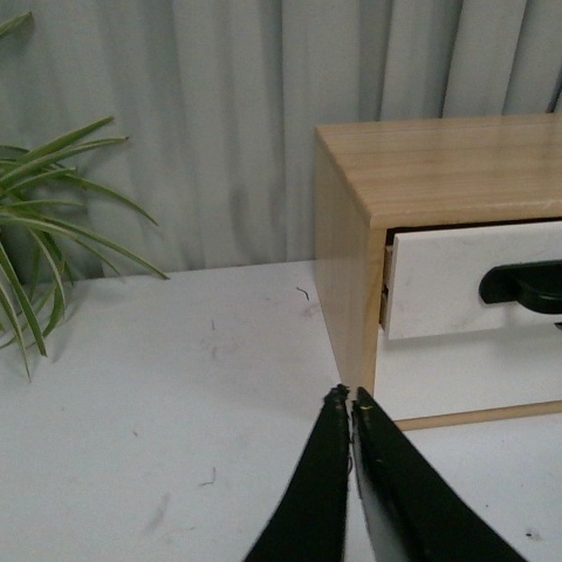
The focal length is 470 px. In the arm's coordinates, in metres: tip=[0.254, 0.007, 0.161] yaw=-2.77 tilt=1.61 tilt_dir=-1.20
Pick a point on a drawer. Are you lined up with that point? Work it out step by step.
Drawer: at (436, 268)
Spot straight below the gripper: below the image
Offset right in the image ≈ 0.086 m
Offset up in the image ≈ 0.192 m
Image right, in the arm's axes = (cos(yaw), sin(yaw)) = (cos(-2.77), sin(-2.77)) = (-0.932, -0.363)
Image up, in the arm's axes = (-sin(yaw), cos(yaw)) = (0.363, -0.932)
Move = offset right × image right + offset up × image up = 0.086 × (-0.932, -0.363) + 0.192 × (0.363, -0.932) = (-0.010, -0.210) m
Target = tip + move = (0.254, 0.007) + (-0.010, -0.210) = (0.244, -0.203) m
Distance to move = √((-0.010)² + (-0.210)²) = 0.210 m
Lined up (within 0.02 m)? 0.210 ≥ 0.02, so no
